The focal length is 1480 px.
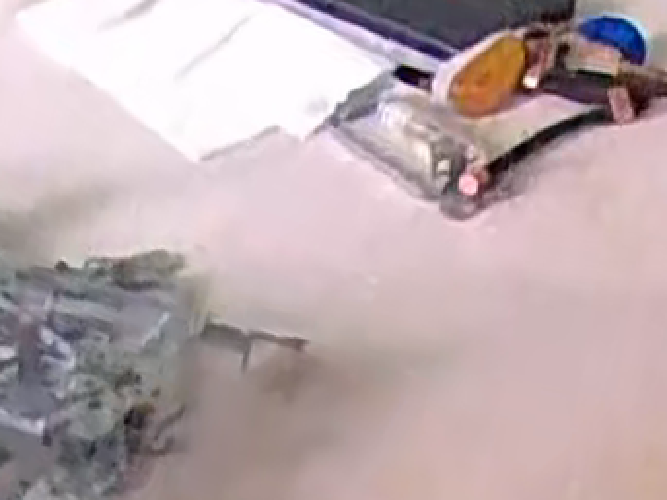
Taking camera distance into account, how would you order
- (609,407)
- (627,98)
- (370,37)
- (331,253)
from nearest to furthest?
1. (609,407)
2. (331,253)
3. (627,98)
4. (370,37)

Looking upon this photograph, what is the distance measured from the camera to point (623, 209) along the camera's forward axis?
0.565 m

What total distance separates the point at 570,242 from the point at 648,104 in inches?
3.54

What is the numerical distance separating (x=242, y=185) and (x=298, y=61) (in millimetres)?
96

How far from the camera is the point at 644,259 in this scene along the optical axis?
1.791ft

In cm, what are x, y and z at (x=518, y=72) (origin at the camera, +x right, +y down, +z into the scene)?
(7.8, -7.5, 62.8)

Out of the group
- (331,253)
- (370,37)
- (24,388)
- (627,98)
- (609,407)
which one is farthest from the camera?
(370,37)

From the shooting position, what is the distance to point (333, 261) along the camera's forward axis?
549 millimetres

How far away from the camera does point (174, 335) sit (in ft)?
1.568

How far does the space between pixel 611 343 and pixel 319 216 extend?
0.121m

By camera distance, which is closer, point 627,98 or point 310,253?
point 310,253

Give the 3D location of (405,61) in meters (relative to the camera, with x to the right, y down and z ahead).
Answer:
(0.032, -0.083, 0.655)

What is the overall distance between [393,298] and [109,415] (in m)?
0.131

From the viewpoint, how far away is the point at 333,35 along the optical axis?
2.204 feet

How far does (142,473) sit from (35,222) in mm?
146

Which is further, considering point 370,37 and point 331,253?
point 370,37

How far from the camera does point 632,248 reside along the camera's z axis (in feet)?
1.803

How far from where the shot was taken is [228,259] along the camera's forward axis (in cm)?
55.2

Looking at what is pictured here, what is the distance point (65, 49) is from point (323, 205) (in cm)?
17.4

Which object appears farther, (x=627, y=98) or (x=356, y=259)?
(x=627, y=98)

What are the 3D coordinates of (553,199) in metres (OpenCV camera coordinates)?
(0.083, -0.019, 0.567)

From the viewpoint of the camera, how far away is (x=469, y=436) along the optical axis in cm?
48.6

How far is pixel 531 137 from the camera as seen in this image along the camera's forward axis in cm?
59.6
